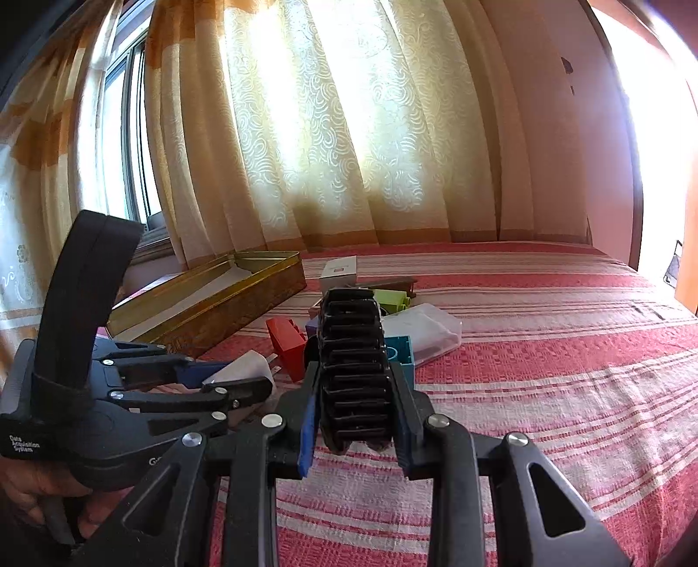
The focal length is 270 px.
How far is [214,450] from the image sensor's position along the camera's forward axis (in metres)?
0.064

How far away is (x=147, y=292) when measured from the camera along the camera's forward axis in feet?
1.122

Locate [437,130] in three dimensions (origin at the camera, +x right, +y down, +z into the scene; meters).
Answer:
(0.172, -0.342, 0.440)

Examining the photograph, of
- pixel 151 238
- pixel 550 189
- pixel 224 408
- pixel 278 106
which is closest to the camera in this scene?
pixel 224 408

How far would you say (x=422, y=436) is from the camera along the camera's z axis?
0.231ft

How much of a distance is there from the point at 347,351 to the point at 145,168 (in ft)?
3.903

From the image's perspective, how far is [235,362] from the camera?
17.2 cm

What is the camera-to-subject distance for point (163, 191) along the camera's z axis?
573mm

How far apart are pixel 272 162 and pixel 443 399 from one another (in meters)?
0.541

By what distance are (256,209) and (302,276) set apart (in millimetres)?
275

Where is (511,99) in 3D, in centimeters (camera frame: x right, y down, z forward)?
(30.4, -38.5, 33.4)

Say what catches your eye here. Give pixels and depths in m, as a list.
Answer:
- black toothed clip (354, 371): 0.100 m

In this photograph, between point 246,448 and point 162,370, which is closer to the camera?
point 246,448

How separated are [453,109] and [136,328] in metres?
0.681

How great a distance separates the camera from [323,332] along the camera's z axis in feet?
0.360

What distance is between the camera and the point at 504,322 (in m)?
0.236

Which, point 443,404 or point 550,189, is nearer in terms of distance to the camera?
point 443,404

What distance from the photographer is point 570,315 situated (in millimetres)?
221
